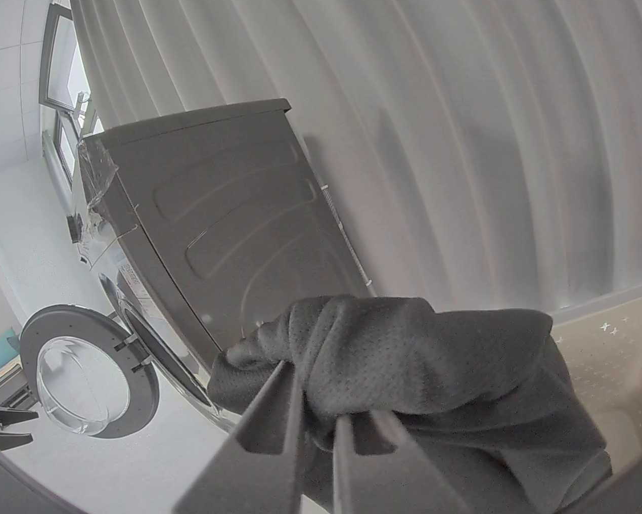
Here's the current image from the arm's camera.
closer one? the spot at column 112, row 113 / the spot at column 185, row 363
Closer: the spot at column 185, row 363

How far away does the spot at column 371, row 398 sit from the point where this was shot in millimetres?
I'd say 72 mm.

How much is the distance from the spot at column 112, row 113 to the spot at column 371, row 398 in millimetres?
Just about 1698 mm.

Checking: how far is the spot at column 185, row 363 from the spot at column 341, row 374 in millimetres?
Estimated: 378 mm.

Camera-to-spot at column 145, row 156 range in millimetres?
The camera is 268 mm from the spot at column 145, row 156.

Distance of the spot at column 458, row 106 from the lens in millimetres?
Roughly 508 mm.

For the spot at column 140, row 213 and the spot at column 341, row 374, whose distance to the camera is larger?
The spot at column 140, row 213, by depth.

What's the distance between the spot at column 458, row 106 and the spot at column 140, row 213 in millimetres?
Somewhere around 661 mm.

